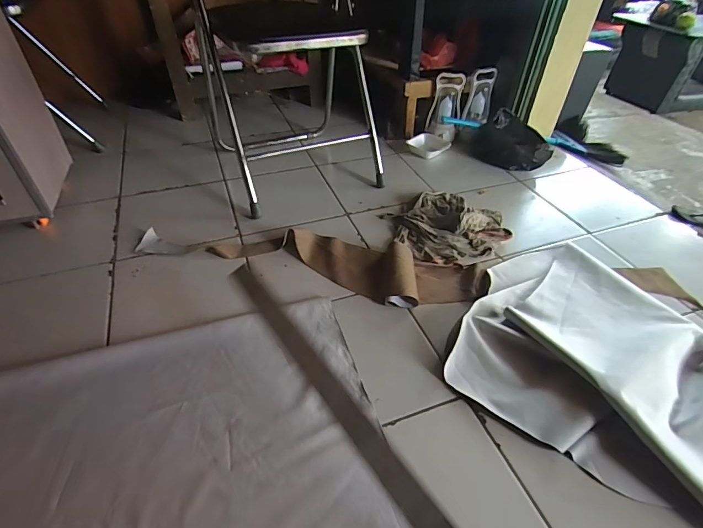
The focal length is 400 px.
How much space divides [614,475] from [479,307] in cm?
35.5

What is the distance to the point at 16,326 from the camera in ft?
2.570

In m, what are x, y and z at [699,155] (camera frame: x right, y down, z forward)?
(1.301, -0.405, 1.485)

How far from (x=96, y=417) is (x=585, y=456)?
79.8cm

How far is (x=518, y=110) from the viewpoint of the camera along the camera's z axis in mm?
1347

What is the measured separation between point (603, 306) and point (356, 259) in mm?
548

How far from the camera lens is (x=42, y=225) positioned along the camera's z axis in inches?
39.22

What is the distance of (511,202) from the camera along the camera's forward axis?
3.945 ft

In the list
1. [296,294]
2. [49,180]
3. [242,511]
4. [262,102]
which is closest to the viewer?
[242,511]

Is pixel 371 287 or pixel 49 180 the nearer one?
pixel 371 287

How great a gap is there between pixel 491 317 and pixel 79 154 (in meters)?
1.247

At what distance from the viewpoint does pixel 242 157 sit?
3.393 feet

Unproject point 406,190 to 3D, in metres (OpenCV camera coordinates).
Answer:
(0.166, -0.222, 1.201)

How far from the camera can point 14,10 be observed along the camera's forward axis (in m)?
1.034

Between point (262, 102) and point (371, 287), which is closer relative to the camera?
point (371, 287)

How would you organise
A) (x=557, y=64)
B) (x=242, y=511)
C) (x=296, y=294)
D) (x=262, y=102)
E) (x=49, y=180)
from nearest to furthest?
(x=242, y=511)
(x=296, y=294)
(x=49, y=180)
(x=557, y=64)
(x=262, y=102)

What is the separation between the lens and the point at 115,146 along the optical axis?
4.362ft

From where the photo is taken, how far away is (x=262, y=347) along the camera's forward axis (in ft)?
2.502

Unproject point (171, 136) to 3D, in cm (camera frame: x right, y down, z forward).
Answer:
(-65.0, -46.0, 143.8)

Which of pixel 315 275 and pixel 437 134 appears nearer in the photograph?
pixel 315 275

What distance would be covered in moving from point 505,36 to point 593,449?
1213mm

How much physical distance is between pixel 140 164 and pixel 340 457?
1.109 metres

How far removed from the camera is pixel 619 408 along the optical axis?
636 millimetres
